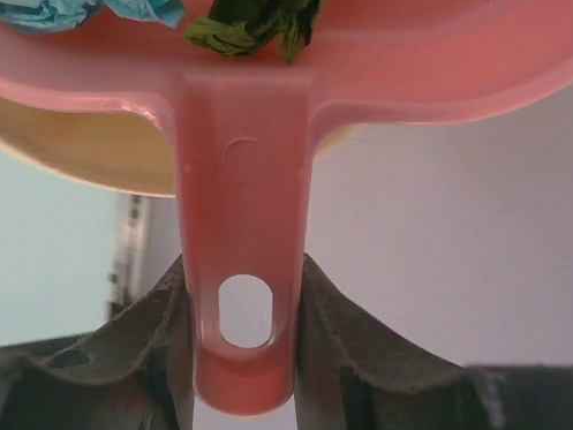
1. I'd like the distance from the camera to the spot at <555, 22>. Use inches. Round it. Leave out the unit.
4
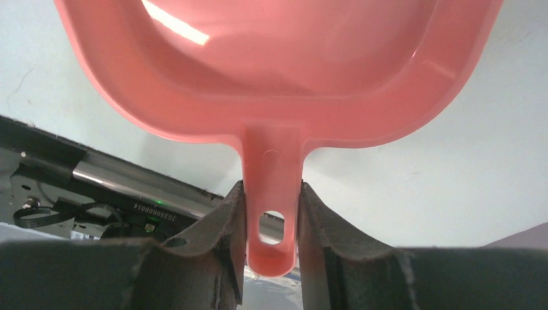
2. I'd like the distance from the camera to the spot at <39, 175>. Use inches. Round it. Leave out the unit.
8
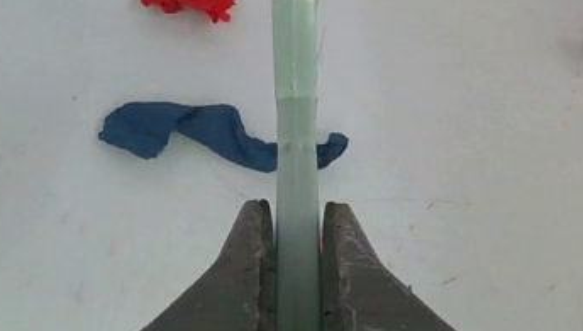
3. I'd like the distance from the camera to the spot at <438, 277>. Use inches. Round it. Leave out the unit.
16
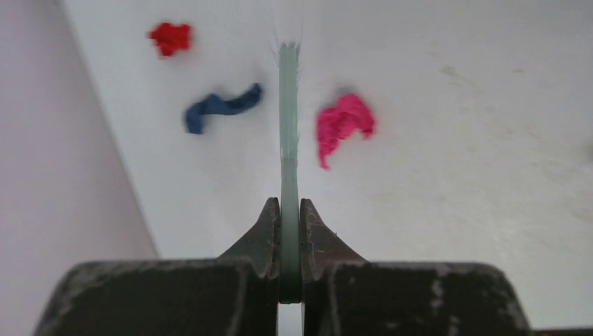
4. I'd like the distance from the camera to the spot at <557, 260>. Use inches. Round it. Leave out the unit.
11
